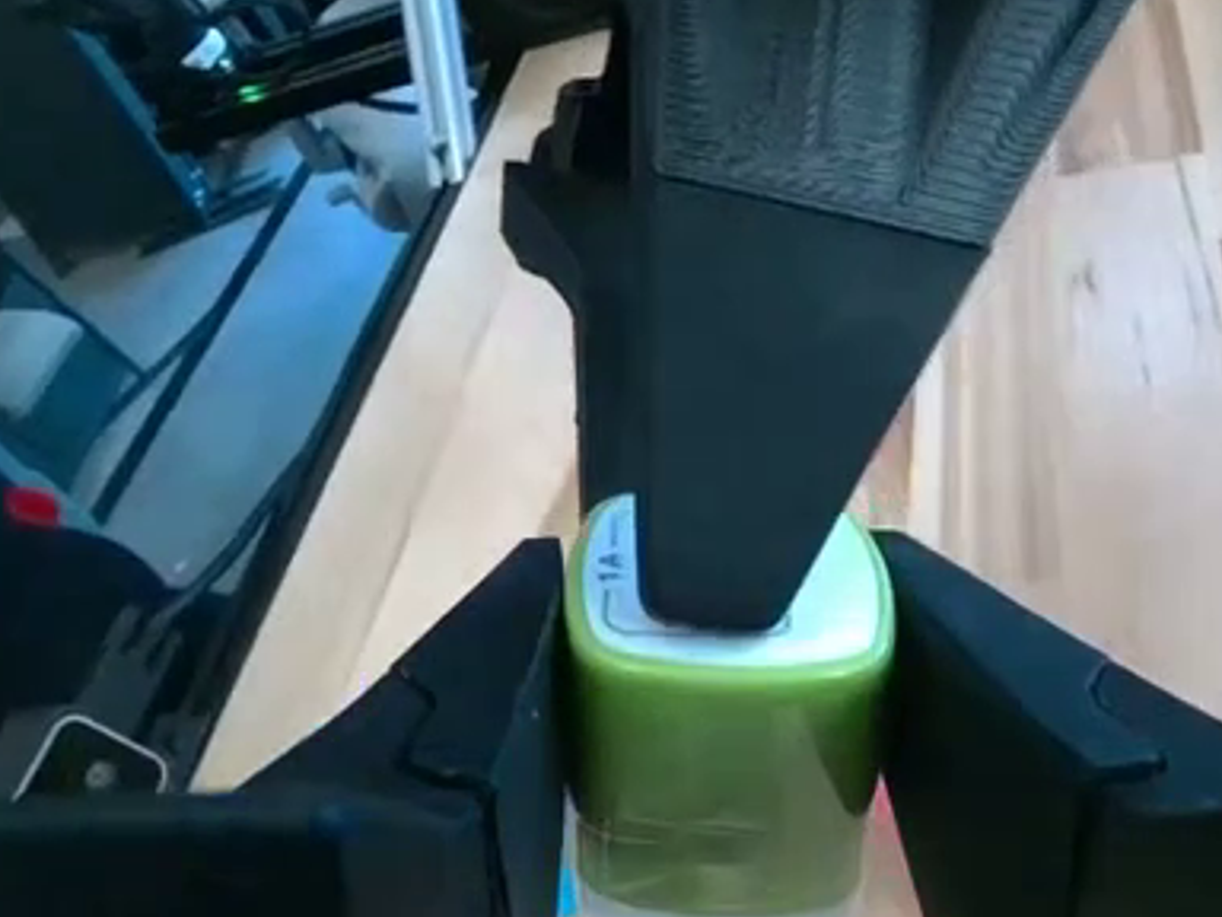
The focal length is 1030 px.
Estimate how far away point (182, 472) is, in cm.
195.3
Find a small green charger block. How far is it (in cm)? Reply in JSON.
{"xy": [723, 717], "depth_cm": 8.4}
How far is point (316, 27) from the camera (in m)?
0.673
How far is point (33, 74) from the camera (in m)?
2.429
